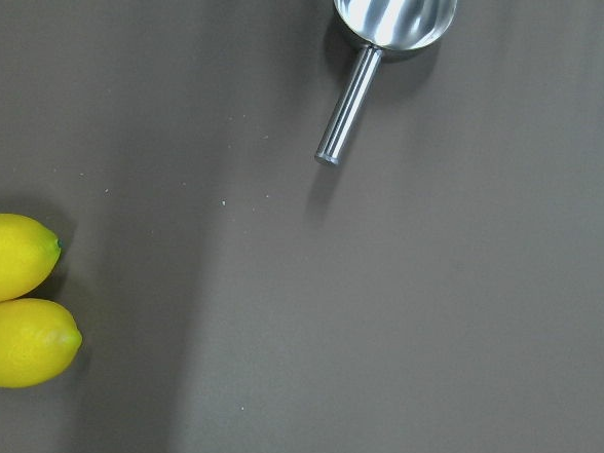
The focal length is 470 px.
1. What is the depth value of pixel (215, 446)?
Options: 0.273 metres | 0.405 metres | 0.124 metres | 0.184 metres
0.405 metres
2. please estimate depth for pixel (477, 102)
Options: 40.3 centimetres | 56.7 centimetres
40.3 centimetres
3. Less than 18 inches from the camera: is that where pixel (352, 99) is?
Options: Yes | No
Yes
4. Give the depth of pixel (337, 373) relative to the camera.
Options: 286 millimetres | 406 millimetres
406 millimetres
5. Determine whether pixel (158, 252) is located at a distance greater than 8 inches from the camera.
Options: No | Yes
Yes
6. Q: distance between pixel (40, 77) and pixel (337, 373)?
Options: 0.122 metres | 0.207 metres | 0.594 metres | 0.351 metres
0.351 metres
